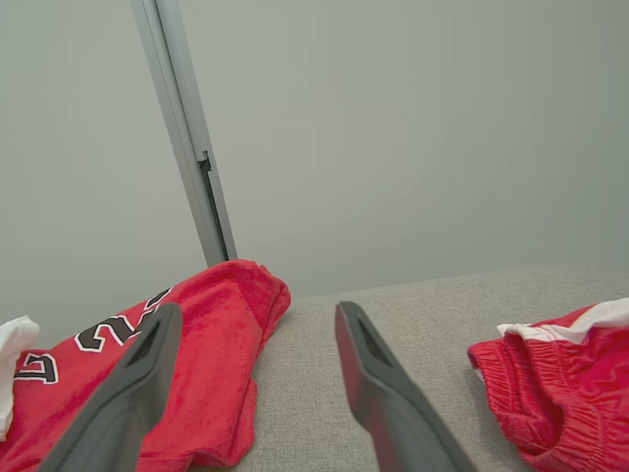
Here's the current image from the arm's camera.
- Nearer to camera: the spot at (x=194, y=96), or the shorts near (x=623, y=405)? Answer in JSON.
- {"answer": "shorts near (x=623, y=405)"}
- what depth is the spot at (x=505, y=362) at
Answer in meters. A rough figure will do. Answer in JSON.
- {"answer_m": 0.25}
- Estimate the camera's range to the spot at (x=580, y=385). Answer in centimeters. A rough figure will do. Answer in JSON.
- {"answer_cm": 23}
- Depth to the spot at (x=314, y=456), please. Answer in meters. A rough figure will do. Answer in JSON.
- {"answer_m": 0.22}
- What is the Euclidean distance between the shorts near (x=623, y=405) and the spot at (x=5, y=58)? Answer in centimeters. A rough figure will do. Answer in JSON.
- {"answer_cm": 87}
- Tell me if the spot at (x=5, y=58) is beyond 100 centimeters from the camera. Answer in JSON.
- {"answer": false}
